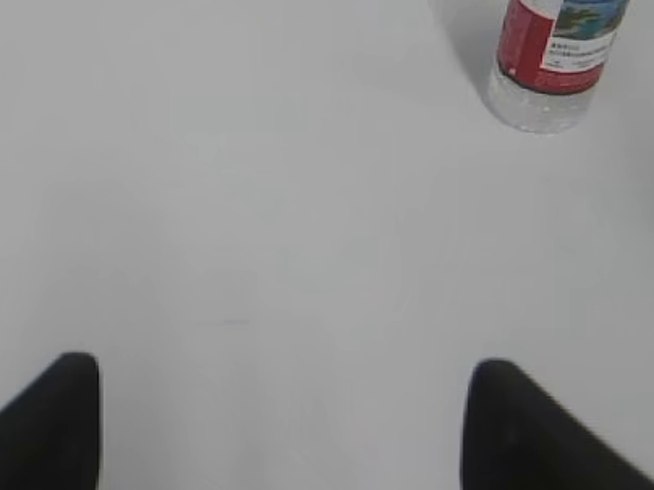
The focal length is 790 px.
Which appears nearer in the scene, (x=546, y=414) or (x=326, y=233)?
(x=546, y=414)

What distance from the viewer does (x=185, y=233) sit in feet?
1.27

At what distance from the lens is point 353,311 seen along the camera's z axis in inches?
14.30

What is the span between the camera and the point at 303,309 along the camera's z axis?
363mm

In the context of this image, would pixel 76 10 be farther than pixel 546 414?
Yes

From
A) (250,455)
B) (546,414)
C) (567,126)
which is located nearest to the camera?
(546,414)

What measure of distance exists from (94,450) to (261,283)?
0.26 metres

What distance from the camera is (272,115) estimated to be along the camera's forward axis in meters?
0.44

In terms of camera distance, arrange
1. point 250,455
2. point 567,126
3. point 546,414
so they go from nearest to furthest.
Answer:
point 546,414, point 250,455, point 567,126

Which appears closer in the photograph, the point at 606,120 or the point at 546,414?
the point at 546,414

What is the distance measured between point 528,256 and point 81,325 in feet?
0.69

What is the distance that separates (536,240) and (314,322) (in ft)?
0.39

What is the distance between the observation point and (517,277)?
379 millimetres

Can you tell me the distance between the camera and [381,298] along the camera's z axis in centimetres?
36.8

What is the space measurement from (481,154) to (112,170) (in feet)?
0.65

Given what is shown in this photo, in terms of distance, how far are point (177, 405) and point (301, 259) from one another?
92 mm

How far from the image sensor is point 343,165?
16.58 inches

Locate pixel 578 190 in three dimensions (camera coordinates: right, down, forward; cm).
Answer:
(12.8, -2.9, 41.5)

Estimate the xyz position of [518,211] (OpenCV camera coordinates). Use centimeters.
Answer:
(9.6, -1.7, 40.5)

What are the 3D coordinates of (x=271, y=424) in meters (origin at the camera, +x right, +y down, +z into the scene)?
(-0.023, 0.072, 0.327)

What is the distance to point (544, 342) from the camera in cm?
35.7

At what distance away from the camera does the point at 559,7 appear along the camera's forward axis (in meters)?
0.37

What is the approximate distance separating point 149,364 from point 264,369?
0.162ft
